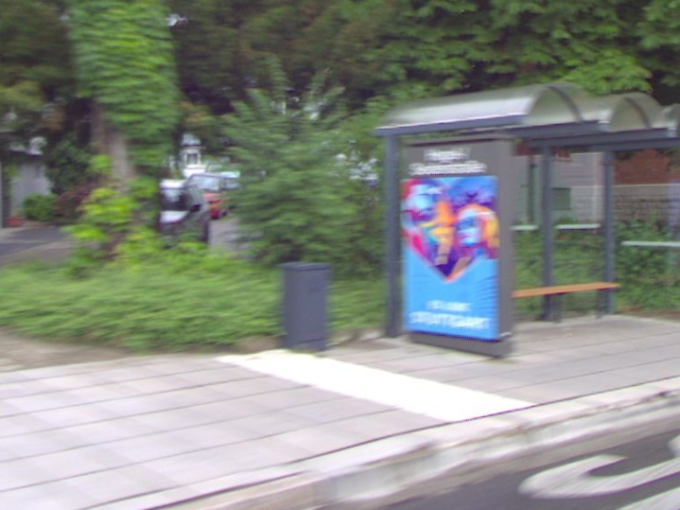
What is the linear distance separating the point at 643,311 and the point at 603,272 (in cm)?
136

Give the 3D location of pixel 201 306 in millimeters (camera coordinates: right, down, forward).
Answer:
(-1435, 504, 9624)

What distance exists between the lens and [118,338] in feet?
30.8

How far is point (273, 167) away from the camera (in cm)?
1108

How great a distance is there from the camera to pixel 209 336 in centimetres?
944

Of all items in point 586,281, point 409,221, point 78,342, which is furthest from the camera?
point 586,281

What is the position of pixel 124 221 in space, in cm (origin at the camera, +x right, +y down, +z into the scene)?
(-267, -39, 1143)

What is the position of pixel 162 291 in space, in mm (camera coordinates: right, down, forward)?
(-1864, 371, 9685)

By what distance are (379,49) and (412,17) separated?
0.76 metres

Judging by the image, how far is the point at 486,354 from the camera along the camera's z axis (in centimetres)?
952

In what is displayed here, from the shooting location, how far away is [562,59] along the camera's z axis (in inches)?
610

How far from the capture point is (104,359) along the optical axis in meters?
8.61

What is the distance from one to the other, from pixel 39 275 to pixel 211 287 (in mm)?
2955

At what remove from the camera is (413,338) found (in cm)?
1038

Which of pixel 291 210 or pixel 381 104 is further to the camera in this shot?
pixel 381 104

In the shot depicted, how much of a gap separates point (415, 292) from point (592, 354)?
1.90m

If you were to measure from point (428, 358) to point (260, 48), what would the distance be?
19.8ft

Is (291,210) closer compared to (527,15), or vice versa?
(291,210)

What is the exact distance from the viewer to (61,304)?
9898mm

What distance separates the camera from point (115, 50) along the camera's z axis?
36.5ft

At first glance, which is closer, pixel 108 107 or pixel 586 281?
pixel 108 107

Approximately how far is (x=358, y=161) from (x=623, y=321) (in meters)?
4.12

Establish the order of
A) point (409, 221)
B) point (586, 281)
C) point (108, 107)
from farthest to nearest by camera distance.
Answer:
point (586, 281) > point (108, 107) > point (409, 221)
